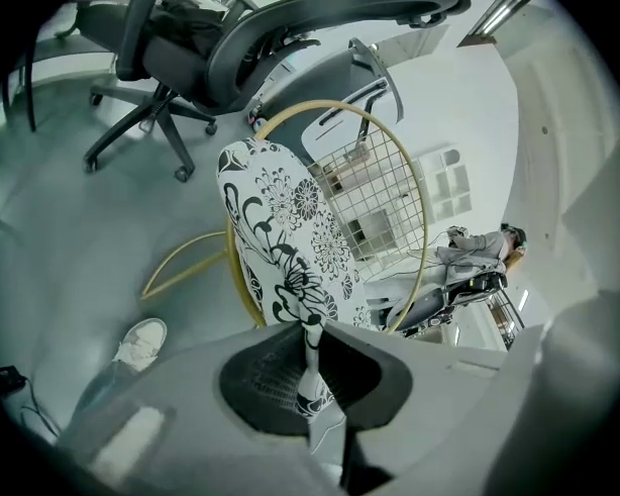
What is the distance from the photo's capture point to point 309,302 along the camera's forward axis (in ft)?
0.304

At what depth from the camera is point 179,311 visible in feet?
1.179

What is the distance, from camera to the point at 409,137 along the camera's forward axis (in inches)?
60.03

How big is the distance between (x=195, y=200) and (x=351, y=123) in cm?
106.6

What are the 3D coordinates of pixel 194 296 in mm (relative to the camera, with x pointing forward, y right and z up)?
(410, -372, -157)

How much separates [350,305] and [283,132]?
1.191 m

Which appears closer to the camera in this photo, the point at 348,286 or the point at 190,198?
the point at 348,286

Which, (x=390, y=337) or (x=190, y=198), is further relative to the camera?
(x=190, y=198)

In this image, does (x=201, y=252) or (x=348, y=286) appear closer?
(x=348, y=286)

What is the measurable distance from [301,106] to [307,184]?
0.421 feet

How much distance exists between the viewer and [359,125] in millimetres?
872

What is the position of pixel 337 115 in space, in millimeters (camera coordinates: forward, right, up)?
(834, 191, 896)

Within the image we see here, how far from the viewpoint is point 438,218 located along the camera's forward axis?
183.2 centimetres

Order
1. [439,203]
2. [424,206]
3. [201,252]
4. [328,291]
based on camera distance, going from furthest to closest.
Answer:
[439,203], [201,252], [424,206], [328,291]

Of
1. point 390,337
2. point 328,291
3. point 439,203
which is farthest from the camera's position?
point 439,203

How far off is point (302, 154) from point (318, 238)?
1024mm

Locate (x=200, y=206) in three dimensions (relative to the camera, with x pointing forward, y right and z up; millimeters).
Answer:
(526, -442, 168)

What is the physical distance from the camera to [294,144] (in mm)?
1005

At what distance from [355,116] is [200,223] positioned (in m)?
1.131

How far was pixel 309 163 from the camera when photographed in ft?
3.622

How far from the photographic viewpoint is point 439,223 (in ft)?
6.096

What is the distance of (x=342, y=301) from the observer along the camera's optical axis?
0.297 meters
